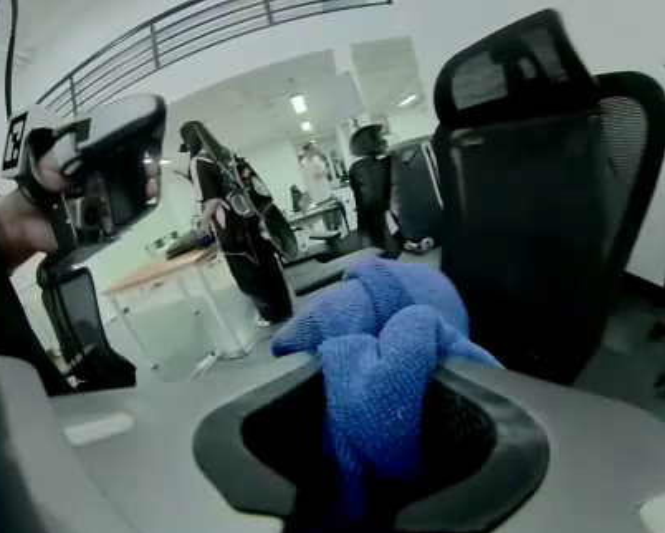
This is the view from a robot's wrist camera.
What's the range from the camera to the surface at (253, 37)?

2.20 m

What's farther from the viewpoint: the surface at (338, 103) or the surface at (510, 177)?

the surface at (338, 103)

Okay, the surface at (528, 259) versus the surface at (336, 4): which one's closer to the camera?

the surface at (528, 259)

Tell me the distance between the camera and the surface at (239, 95).

3.06 m

Camera distance of the surface at (172, 360)?

2.04 m

